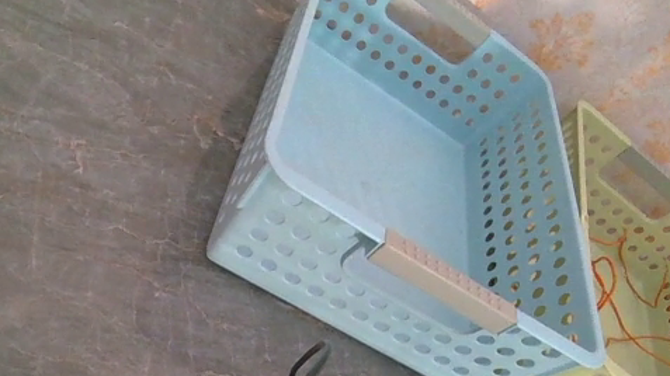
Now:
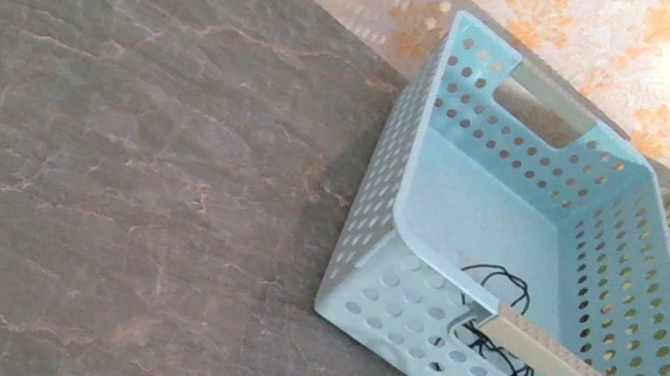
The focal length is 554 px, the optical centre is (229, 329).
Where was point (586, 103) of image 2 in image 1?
[481, 15]
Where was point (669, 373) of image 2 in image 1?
[565, 284]
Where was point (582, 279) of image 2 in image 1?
[487, 198]
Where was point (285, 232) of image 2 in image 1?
[175, 183]
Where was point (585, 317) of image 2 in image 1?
[490, 236]
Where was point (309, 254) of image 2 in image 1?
[203, 205]
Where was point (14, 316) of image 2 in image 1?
out of view
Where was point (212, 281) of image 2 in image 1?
[96, 246]
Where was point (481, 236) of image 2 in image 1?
[387, 166]
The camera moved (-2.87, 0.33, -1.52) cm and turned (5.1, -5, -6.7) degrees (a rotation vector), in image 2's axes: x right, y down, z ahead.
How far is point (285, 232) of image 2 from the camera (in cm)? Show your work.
Match in image 1: (175, 183)
Lens distortion: small
Corrected for the turn = (175, 183) rotated by (-5.1, 5, 6.7) degrees = (238, 233)
Disparity in x = 238 - 285 = -47 px
Pixels from centre = 238 - 229 = 9 px
Depth = (focal length · move right - pixels from centre · move ahead) / disparity = (554 · (-2.87) - 9 · (-1.52)) / (-47) = (-1589.98 - (-13.68)) / (-47) = -1576.3 / (-47) = 33.5 cm
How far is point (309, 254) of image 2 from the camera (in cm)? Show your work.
Match in image 1: (203, 205)
Lens distortion: small
Corrected for the turn = (203, 205) rotated by (-5.1, 5, 6.7) degrees = (263, 256)
Disparity in x = 263 - 309 = -46 px
Pixels from centre = 263 - 229 = 34 px
Depth = (focal length · move right - pixels from centre · move ahead) / disparity = (554 · (-2.87) - 34 · (-1.52)) / (-46) = (-1589.98 - (-51.68)) / (-46) = -1538.3 / (-46) = 33.4 cm
